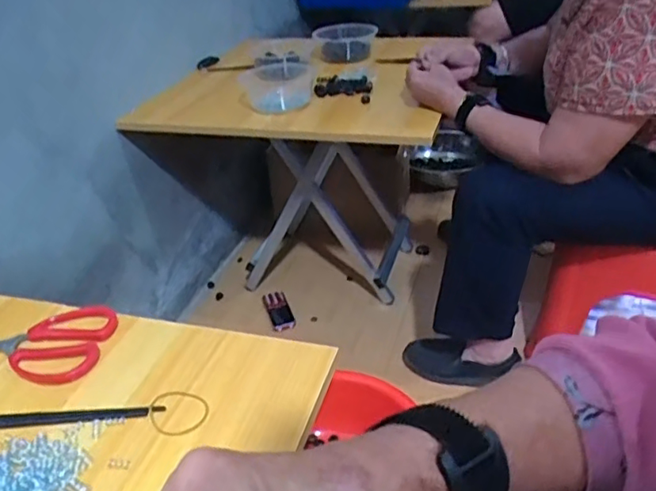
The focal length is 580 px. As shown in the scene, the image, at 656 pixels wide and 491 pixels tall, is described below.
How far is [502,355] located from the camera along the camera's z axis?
3.637 ft

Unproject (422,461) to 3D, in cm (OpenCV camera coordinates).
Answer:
(3.8, 8.6, 23.2)

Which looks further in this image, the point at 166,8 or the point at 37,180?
the point at 166,8

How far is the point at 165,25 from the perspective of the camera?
53.47 inches

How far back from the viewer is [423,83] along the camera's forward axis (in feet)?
3.328

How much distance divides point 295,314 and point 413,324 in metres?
0.280

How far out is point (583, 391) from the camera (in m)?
0.284

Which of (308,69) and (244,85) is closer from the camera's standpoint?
(244,85)

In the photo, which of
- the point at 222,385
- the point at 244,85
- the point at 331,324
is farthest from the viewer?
the point at 331,324

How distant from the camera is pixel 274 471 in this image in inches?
7.93

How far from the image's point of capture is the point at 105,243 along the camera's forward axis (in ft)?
3.690

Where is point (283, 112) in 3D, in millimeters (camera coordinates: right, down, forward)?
(-82, -245, 1061)

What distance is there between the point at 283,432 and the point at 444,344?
0.760m

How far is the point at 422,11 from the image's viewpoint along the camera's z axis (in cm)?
183.9

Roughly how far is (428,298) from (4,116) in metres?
0.952

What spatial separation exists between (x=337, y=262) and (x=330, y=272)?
0.073 meters

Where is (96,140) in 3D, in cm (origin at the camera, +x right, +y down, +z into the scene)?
(-42.3, -19.2, 105.8)

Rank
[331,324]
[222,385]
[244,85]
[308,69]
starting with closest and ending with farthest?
[222,385] < [244,85] < [308,69] < [331,324]

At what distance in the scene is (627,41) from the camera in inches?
28.41

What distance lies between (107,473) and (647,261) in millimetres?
909

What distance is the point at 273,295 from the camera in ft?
4.669

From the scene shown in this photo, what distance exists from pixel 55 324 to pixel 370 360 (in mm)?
842
